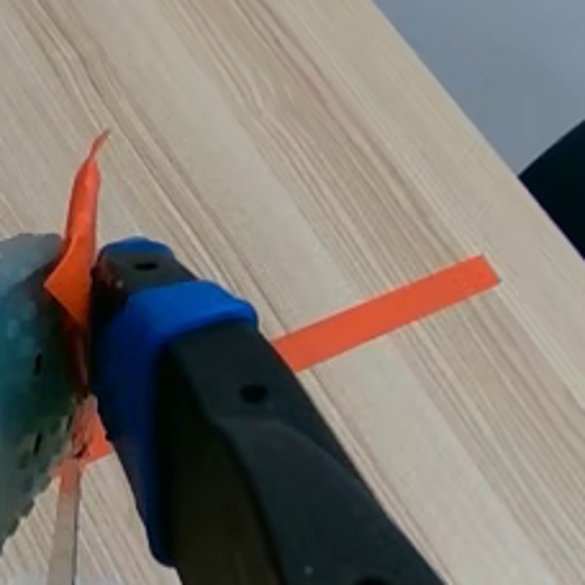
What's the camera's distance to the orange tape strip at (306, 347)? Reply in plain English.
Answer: The orange tape strip at (306, 347) sits about 50.4cm away.
